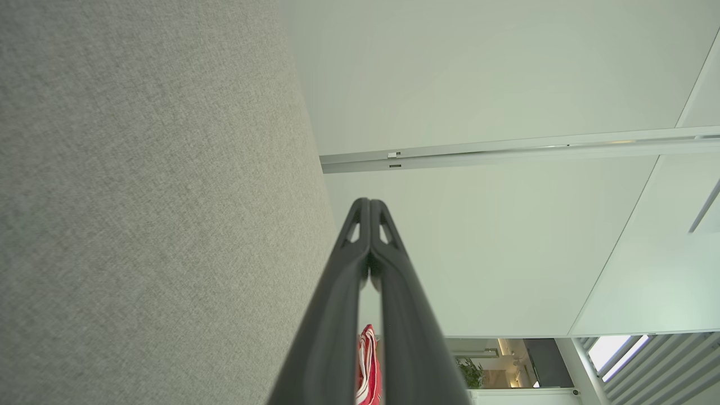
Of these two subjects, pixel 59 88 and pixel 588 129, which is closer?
pixel 59 88

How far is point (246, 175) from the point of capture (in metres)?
0.228

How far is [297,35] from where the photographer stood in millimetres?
608

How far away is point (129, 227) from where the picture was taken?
5.20 inches

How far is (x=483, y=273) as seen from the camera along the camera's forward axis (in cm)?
101.7

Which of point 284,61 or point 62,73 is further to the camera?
point 284,61

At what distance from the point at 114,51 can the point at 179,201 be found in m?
0.082

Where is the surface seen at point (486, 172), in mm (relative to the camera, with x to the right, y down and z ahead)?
(360, -66, 787)

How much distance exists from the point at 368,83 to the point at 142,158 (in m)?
0.596

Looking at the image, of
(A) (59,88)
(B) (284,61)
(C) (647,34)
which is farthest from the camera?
(C) (647,34)

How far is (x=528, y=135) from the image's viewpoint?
70.8 centimetres

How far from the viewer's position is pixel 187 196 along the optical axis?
16.7 centimetres

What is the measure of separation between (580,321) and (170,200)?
152.9 cm

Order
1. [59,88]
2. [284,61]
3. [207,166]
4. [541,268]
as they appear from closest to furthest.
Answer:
[59,88] → [207,166] → [284,61] → [541,268]

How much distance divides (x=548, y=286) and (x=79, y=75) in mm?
1302

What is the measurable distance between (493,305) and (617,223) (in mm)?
530

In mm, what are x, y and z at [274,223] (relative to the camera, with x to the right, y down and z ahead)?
(-84, 27, 268)

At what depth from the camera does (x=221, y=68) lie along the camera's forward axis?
0.664 feet

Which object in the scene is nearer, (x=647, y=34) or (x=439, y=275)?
(x=647, y=34)

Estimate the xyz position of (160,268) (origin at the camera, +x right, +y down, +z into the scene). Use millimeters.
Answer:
(-110, 40, 148)

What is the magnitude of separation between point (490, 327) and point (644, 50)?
1.112m

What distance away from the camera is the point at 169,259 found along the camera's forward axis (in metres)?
0.153

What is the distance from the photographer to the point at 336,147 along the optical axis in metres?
0.780
